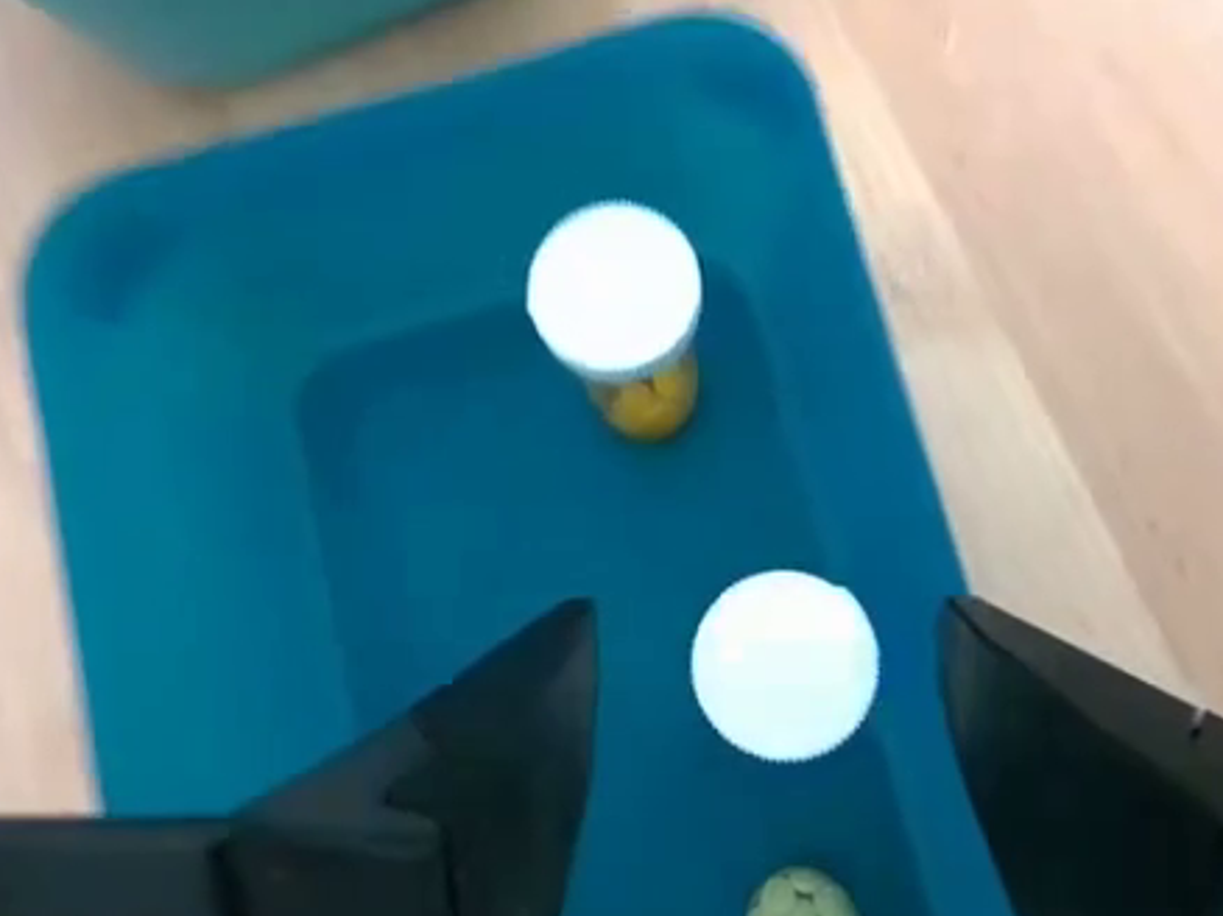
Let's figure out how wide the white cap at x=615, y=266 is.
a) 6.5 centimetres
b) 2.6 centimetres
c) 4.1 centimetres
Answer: b
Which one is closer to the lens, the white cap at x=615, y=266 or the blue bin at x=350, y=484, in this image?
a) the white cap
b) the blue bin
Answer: a
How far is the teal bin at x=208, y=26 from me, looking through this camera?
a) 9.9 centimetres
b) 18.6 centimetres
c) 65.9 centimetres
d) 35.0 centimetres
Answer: b
